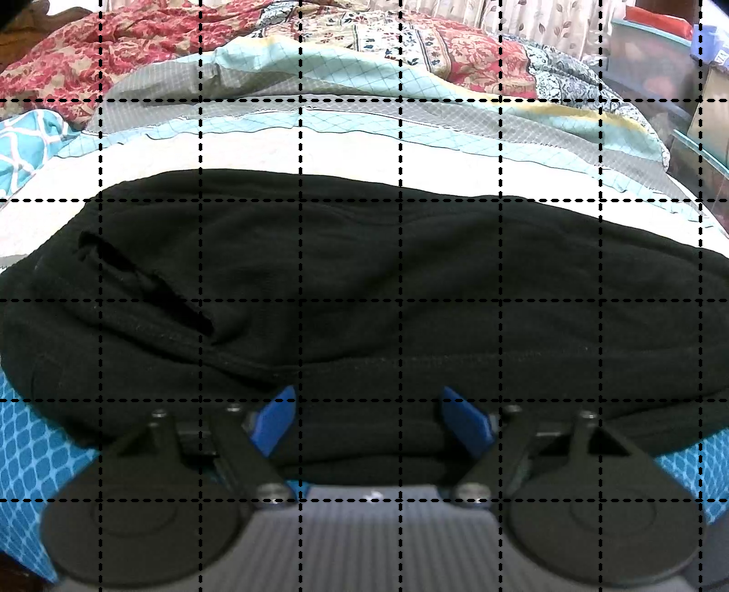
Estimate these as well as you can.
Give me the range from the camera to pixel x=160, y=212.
approx. 15.9 cm
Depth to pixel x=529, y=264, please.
approx. 20.6 cm
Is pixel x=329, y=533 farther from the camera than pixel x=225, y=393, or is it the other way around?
pixel x=225, y=393
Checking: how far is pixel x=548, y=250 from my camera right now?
approx. 21.7 cm
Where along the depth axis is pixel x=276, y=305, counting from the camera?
approx. 15.1 cm
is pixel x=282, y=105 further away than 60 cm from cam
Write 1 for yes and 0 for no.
0
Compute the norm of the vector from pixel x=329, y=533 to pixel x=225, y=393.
approx. 9.7 cm
